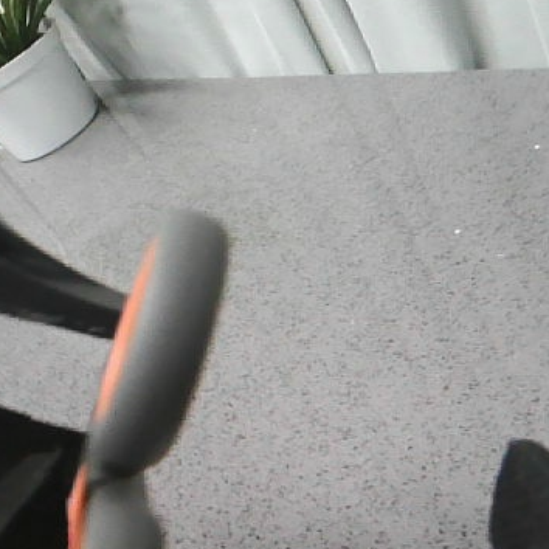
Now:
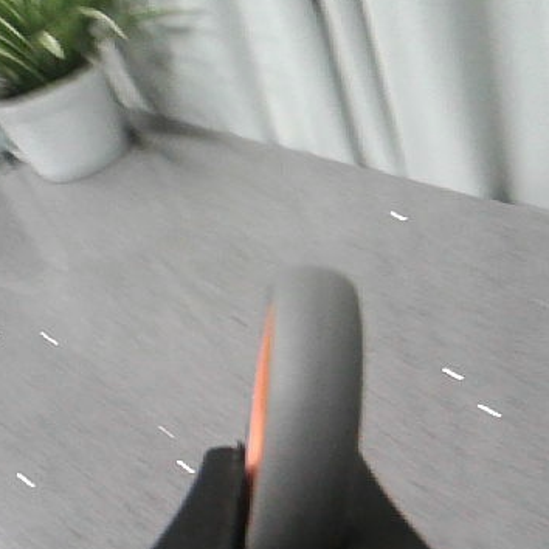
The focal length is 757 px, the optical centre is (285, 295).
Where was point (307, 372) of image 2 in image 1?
moved
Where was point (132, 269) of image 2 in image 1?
[118, 219]
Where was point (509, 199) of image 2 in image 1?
[484, 66]
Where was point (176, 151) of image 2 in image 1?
[144, 105]
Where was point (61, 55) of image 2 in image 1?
[12, 26]
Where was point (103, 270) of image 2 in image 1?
[89, 227]
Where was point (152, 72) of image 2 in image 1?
[108, 32]
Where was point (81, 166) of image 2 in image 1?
[51, 140]
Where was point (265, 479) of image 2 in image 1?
moved
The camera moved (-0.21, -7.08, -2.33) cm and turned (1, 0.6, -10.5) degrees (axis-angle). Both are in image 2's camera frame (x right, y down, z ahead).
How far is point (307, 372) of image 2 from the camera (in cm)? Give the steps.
In image 1: it moved, so can't triangulate
Depth by eye ≈ 8.3 cm
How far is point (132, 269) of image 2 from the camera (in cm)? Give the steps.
In image 1: (118, 219)
Lens distortion: small
With the camera's turn undone = (118, 219) rotated by (-1, -0.6, 10.5) degrees = (126, 202)
Shift in y = 202 - 269 = -67 px
Pixels from centre = 202 - 295 = -93 px
Depth = (focal length * move down - pixels from centre * move ahead) / shift = (757 * (-7.08) - (-93) * (-2.33)) / (-67) = (-5359.56 - 216.69) / (-67) = -5576.25 / (-67) = 83.2 cm
